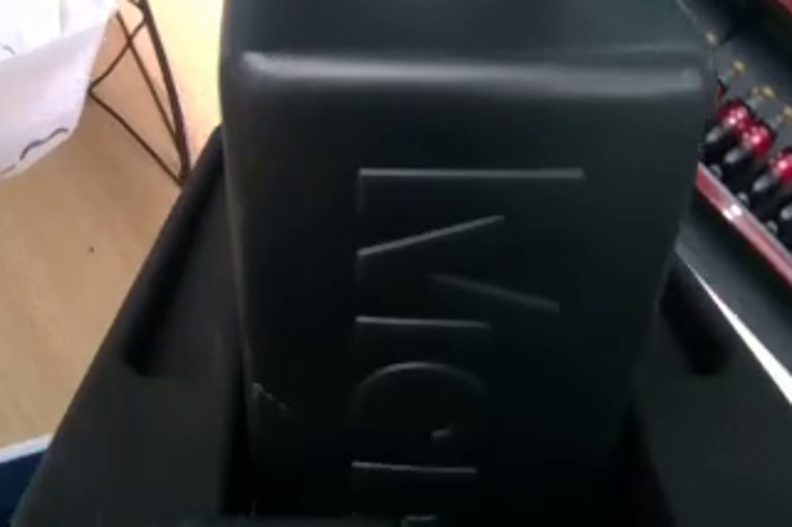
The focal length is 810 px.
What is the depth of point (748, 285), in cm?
171.2
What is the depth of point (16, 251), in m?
0.303
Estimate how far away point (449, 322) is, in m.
0.067
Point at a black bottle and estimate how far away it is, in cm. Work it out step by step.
Location: (471, 92)
Edges: (223, 133), (701, 133)
Size in the image = 701 − 223 = 478 px
Actual size ≈ 3.5 cm
Depth = focal length × actual size ÷ size in the image = 810 × 3.5 ÷ 478 = 5.9 cm
